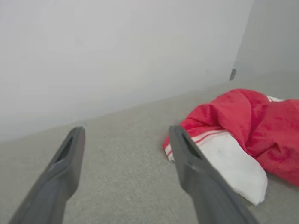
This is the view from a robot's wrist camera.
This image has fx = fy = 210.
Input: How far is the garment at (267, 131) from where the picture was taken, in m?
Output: That's 0.308 m.
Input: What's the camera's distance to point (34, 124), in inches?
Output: Maybe 18.4 in.
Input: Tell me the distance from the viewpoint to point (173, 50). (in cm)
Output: Roughly 57.2 cm.
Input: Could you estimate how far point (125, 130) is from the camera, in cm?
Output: About 38.1 cm.
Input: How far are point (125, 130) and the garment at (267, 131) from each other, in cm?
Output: I'd say 21.7 cm.
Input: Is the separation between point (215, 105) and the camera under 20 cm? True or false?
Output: False.
